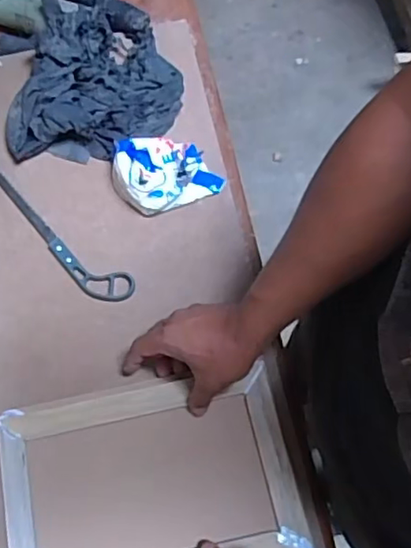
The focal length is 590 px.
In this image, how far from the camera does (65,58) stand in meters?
0.734

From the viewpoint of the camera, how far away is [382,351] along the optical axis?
395mm

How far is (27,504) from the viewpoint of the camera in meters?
0.600

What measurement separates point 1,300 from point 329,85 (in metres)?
1.299

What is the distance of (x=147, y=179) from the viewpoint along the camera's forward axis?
689mm

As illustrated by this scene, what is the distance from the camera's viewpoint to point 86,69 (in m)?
0.746

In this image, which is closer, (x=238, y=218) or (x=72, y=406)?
(x=72, y=406)

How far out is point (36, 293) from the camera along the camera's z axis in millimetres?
689

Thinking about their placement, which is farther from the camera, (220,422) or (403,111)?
(220,422)

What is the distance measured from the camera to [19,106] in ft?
2.379

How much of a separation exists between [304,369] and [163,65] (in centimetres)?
42.1

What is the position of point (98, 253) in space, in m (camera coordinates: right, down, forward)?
(-0.130, -0.024, 0.701)

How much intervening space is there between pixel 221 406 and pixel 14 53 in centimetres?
55.5

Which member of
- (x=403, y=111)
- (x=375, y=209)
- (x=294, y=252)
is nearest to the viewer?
(x=403, y=111)

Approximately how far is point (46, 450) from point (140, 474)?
0.103 metres

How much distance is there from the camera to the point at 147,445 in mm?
628

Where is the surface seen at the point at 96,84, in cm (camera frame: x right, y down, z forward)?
(-13.8, -23.9, 73.4)

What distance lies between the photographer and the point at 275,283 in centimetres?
49.9

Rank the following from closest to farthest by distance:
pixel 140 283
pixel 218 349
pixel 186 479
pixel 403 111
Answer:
pixel 403 111, pixel 218 349, pixel 186 479, pixel 140 283

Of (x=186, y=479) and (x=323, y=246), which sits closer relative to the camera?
(x=323, y=246)

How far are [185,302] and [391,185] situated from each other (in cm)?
33.5

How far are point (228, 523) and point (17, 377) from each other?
0.911 feet

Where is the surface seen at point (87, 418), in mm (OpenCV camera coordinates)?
(-129, 157, 627)
